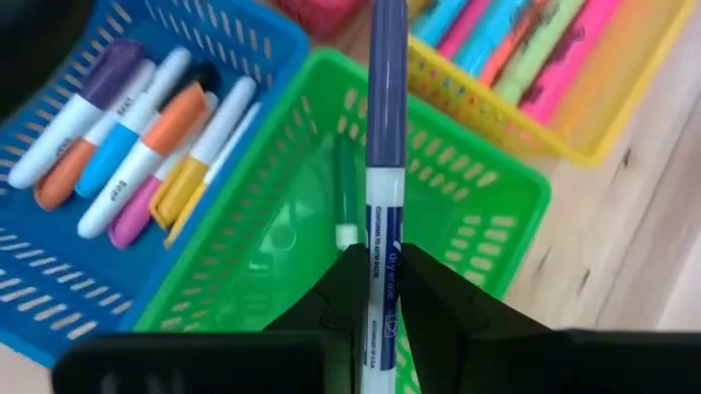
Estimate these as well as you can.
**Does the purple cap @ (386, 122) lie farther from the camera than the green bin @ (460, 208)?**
No

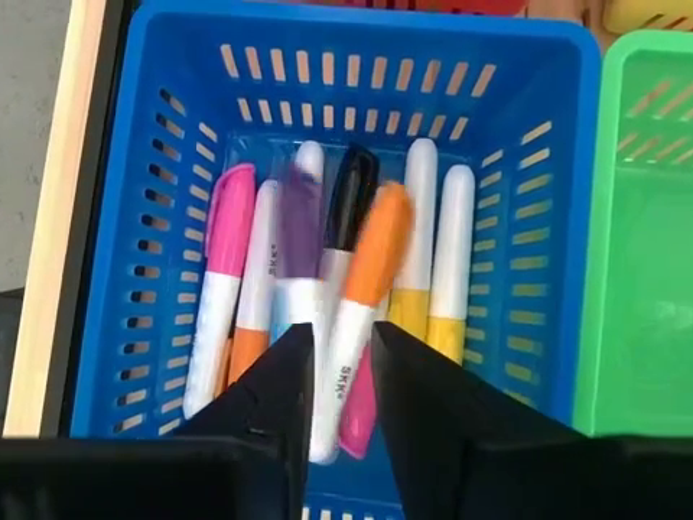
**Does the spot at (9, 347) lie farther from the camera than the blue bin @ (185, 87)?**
Yes

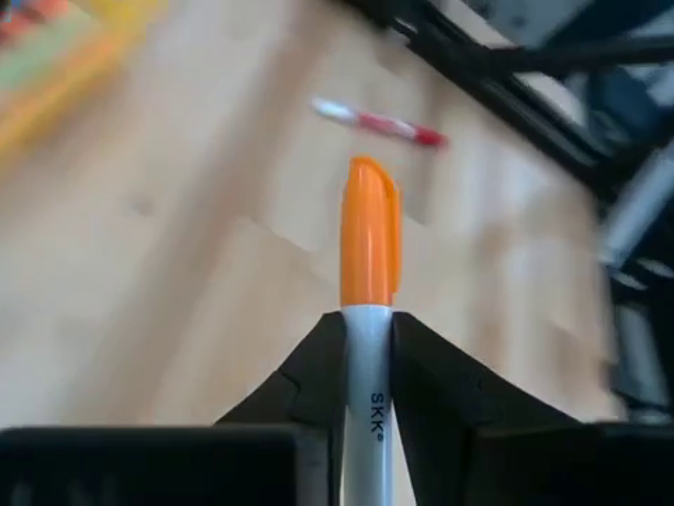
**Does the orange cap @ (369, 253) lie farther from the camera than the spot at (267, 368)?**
No

